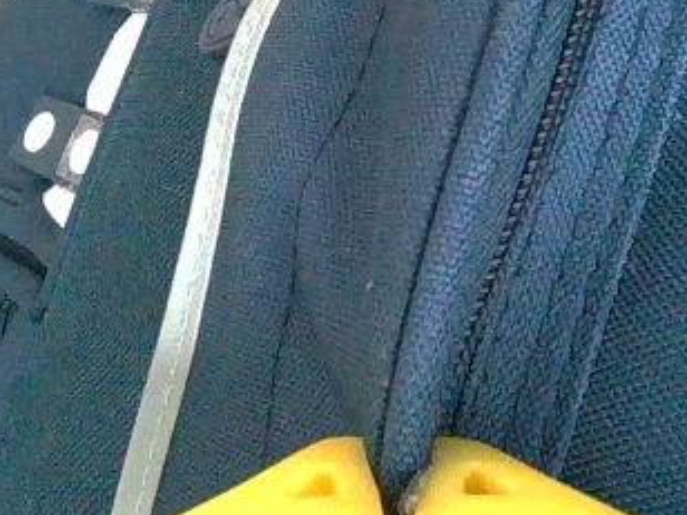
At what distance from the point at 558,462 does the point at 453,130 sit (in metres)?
0.04

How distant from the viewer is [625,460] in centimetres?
9.6

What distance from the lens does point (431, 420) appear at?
87mm

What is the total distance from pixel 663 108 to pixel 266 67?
6.3cm

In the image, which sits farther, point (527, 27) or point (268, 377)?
point (268, 377)

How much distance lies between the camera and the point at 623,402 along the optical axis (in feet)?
0.32

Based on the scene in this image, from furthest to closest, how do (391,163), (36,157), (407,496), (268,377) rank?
(36,157) > (268,377) > (391,163) > (407,496)

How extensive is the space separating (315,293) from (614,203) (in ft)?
0.14

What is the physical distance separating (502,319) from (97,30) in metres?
0.25

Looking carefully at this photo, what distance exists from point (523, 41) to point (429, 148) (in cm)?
1.6

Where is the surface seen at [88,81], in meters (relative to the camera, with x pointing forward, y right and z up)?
(0.304, -0.090, 0.062)

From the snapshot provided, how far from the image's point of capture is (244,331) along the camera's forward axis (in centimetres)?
13.2

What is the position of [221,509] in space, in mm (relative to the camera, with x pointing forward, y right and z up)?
(78, -10, -22)

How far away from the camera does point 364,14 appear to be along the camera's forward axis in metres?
0.12

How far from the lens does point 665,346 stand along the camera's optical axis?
0.317 feet

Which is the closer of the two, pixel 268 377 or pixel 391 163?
pixel 391 163

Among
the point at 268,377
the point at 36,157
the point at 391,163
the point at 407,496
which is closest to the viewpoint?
the point at 407,496

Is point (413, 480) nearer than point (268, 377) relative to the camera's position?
Yes

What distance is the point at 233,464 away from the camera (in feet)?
0.42

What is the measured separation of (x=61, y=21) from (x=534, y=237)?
0.27m

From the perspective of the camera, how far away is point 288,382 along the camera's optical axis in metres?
0.12

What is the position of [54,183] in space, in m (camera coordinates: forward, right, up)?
(0.297, -0.098, 0.025)

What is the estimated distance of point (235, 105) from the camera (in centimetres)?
14.0
